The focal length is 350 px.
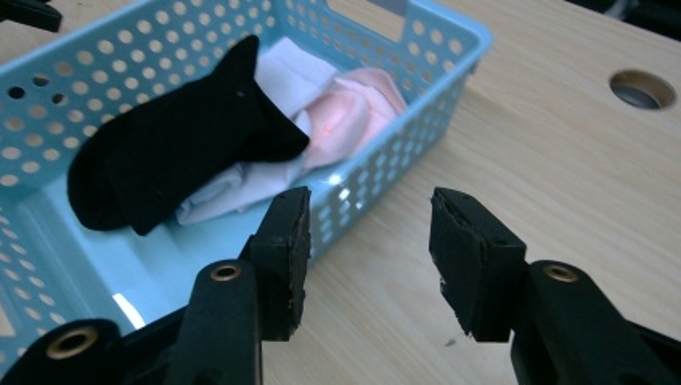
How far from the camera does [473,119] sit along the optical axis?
0.281m

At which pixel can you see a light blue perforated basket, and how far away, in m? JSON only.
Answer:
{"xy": [418, 113], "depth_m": 0.178}

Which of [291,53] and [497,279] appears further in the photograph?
[291,53]

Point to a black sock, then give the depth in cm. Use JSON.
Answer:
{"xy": [167, 145], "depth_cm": 23.6}

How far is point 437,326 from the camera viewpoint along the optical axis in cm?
20.1

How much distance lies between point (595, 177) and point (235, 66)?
265mm

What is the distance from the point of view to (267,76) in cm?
27.6

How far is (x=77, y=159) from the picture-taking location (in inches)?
9.54

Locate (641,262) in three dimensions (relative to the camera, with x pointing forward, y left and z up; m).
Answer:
(0.216, -0.188, -0.044)

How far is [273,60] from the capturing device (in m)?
0.284

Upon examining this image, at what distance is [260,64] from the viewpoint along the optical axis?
283mm

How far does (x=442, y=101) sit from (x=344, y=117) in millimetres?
76

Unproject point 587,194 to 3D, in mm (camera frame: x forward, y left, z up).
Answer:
(241, -172, -2)

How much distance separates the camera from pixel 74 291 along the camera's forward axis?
218mm

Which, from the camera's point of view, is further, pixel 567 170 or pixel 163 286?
pixel 567 170

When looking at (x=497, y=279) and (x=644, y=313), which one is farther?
(x=644, y=313)

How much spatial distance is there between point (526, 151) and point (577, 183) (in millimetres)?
41

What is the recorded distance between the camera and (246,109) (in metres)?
0.223

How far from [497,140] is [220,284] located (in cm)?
25.6
